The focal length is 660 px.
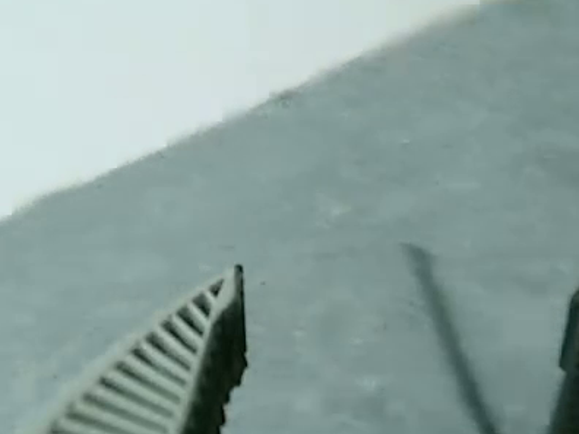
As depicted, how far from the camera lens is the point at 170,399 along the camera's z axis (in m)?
0.09

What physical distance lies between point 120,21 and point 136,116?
0.232 ft

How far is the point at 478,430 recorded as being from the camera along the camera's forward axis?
26.9 cm

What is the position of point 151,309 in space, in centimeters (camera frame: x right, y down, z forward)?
(-7.6, 5.1, 37.4)

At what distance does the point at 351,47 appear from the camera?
1.605ft

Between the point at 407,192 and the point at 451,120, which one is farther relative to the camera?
the point at 451,120

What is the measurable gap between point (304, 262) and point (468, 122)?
0.14m

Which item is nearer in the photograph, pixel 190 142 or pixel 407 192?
pixel 407 192

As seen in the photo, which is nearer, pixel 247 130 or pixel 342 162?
pixel 342 162

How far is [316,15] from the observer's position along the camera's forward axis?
1.527 ft

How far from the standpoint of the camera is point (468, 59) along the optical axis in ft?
1.47

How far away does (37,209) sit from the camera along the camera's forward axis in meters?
0.48

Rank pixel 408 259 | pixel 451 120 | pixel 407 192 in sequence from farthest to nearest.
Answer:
1. pixel 451 120
2. pixel 407 192
3. pixel 408 259

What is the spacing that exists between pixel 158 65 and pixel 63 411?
0.39 metres

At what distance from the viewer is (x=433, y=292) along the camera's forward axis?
322mm

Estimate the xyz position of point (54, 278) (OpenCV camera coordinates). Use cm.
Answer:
(-14.6, 3.8, 42.1)

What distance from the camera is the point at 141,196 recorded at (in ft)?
1.49

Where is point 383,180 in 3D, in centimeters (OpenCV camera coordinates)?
(5.6, -2.2, 38.9)

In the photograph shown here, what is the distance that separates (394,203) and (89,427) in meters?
0.30

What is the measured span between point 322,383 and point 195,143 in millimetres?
231

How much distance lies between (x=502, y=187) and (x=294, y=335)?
0.451 ft

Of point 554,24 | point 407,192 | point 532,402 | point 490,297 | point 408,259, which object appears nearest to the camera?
point 532,402

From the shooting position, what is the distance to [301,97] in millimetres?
481
